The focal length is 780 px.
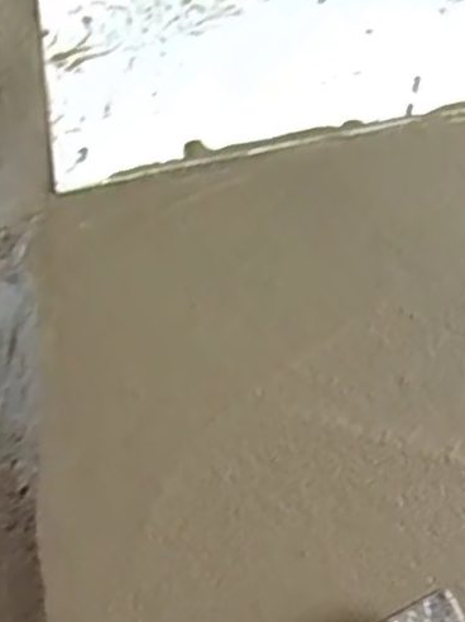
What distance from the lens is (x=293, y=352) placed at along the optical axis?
2.016 feet

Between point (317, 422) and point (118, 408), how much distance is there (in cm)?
15.1

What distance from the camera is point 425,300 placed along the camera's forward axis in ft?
2.089

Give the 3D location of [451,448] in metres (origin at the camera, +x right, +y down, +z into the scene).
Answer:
(0.157, 0.098, 0.544)

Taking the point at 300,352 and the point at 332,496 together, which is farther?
the point at 300,352

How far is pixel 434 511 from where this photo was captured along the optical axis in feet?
1.700

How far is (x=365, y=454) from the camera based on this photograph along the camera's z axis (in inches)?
21.71

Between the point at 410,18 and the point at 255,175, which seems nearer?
the point at 255,175

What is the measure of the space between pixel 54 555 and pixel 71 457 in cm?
7.4

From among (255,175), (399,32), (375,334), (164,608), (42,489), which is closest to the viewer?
(164,608)

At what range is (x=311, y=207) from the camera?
704 mm

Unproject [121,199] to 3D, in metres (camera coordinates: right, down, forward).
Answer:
(-0.101, -0.102, 0.738)

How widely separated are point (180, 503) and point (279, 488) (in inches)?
2.78

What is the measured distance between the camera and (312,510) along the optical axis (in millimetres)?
531

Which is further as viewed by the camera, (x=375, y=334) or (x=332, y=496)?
(x=375, y=334)

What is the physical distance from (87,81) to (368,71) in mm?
290

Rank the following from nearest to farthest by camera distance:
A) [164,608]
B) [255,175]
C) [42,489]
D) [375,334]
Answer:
1. [164,608]
2. [42,489]
3. [375,334]
4. [255,175]

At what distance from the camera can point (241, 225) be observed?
0.696 m

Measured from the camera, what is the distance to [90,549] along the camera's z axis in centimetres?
52.8

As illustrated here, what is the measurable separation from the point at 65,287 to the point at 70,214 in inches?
3.57

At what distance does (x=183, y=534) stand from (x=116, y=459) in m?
0.079

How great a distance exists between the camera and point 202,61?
846 mm

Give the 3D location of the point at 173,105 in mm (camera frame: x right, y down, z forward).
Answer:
(-58, -205, 806)
